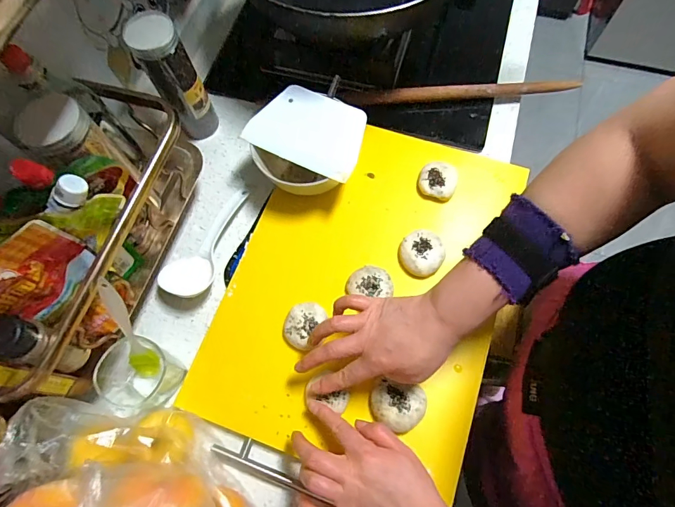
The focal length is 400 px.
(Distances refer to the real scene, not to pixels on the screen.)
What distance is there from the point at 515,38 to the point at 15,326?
0.772 m

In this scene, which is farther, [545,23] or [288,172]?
[545,23]

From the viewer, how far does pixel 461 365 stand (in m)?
0.470

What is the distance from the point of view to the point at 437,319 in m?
0.381

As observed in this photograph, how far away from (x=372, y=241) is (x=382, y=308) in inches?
5.14

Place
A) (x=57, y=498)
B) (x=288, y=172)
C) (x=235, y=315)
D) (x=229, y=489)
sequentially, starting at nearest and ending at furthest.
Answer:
(x=57, y=498)
(x=229, y=489)
(x=235, y=315)
(x=288, y=172)

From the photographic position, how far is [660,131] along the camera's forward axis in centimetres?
28.1

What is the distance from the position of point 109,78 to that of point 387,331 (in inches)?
19.19

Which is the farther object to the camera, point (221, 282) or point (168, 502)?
point (221, 282)

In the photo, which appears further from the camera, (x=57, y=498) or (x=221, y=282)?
(x=221, y=282)

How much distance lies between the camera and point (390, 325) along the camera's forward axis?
1.318 ft

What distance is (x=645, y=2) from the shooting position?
1.450 metres

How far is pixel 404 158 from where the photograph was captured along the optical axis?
56.6 centimetres

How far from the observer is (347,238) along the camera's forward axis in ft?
1.740

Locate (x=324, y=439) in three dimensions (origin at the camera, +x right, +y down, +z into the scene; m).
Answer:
(-0.014, 0.206, 0.444)

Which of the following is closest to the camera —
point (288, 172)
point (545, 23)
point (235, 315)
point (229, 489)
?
point (229, 489)

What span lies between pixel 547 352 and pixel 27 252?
49.6 cm

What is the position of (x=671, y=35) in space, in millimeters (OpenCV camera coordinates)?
(1294, -845, 1550)

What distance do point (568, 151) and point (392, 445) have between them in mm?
314

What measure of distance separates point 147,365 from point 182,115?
13.83 inches

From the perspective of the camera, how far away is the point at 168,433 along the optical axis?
417 mm

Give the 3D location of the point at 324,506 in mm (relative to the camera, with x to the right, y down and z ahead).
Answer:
(-12, 239, 378)

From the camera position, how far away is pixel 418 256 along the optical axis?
0.498 metres
